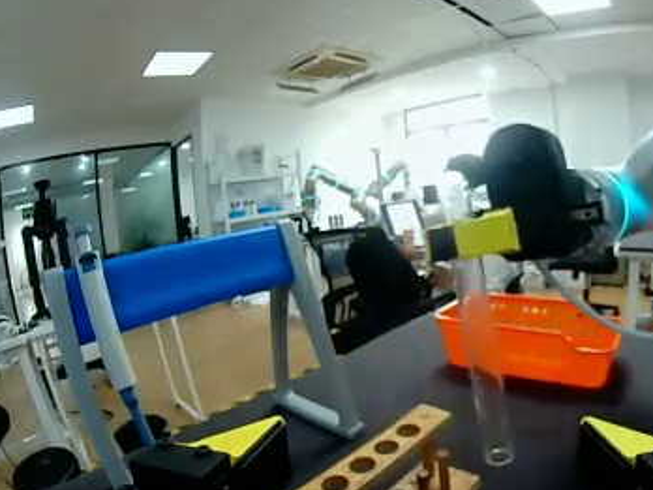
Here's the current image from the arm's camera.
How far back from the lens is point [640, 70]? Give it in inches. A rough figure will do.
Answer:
Looks like 134 in.
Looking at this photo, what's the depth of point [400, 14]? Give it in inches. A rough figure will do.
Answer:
The depth is 117 in.
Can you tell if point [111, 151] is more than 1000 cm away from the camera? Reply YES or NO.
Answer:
NO.
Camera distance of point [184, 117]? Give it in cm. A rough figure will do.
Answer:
Maybe 531 cm.
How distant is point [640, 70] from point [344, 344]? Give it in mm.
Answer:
Somewhere around 4810 mm.
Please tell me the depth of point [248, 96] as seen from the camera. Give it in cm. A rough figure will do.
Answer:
Looks like 505 cm.
